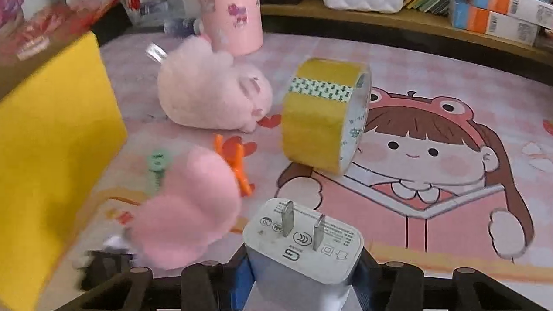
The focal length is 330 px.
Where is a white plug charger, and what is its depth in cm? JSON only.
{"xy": [308, 254], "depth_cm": 10.8}
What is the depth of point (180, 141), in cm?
29.9
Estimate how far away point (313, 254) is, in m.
0.108
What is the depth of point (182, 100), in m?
0.276
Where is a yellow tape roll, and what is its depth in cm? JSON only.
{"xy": [319, 121], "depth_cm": 21.2}
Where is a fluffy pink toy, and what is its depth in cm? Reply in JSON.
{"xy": [186, 219], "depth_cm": 17.6}
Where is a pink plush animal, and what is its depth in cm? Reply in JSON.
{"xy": [208, 92], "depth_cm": 26.9}
